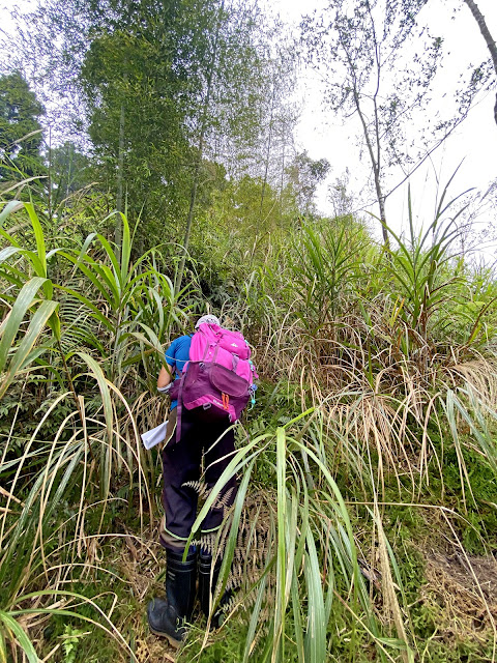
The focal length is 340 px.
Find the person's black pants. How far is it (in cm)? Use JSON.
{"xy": [189, 471], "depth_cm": 166.0}
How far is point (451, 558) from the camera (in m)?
1.574
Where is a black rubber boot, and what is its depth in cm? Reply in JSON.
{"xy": [174, 599], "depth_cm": 151.9}
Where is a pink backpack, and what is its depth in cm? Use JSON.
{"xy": [216, 375], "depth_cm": 154.5}
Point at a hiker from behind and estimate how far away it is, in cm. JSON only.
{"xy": [184, 452], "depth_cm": 164.6}
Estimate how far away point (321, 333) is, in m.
2.329
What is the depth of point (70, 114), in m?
2.478
